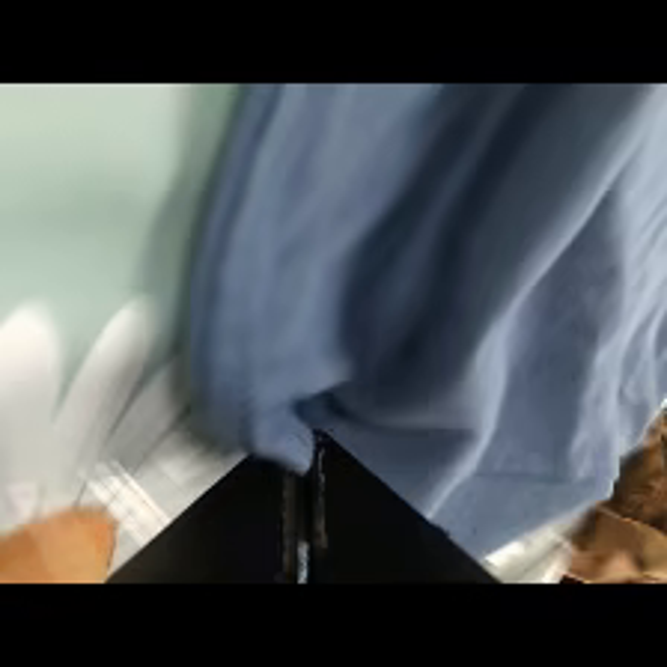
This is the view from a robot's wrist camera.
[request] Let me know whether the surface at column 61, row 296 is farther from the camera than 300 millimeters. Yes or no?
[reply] no
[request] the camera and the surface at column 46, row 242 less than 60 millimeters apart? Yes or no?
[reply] no
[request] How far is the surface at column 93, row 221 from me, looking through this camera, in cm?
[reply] 10.8 centimeters
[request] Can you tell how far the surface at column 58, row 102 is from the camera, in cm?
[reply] 9.4 centimeters
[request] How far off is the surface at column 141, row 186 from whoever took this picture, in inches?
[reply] 4.4 inches
